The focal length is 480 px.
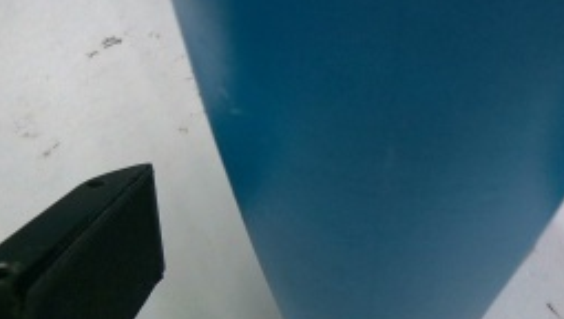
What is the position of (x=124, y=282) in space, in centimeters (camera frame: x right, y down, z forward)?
(-2.6, 2.1, 8.5)

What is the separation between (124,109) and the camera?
0.209 meters

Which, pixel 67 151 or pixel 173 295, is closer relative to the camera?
pixel 173 295

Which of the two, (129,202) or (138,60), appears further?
(138,60)

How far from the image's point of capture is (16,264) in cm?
6.6

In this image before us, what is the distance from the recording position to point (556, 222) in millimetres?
157

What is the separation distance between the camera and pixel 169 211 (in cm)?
18.1

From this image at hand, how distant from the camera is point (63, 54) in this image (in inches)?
9.09

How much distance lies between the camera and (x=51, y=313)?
2.62 inches

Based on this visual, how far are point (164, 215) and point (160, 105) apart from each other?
2.05 inches

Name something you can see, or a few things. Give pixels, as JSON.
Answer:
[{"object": "bottle", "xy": [425, 89]}]

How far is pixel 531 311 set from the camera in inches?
5.66

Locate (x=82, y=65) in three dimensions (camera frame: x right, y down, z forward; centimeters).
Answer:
(-8.8, -4.2, 22.6)

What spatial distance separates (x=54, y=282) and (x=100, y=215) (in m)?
0.014

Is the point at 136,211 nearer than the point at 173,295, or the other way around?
the point at 136,211

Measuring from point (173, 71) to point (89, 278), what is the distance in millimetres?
154

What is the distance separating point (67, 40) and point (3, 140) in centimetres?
5.6

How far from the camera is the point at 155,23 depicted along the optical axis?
0.235 metres
